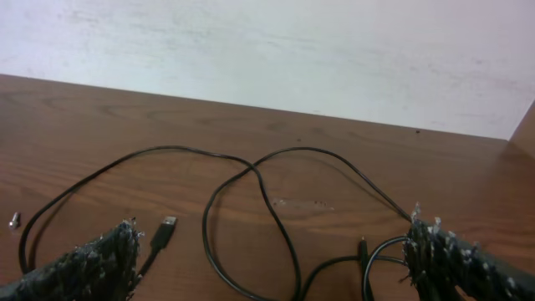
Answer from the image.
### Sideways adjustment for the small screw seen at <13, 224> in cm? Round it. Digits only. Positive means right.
-26

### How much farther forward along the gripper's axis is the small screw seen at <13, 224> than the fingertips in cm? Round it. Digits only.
15

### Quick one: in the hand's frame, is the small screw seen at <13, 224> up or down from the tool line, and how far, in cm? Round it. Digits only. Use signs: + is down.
12

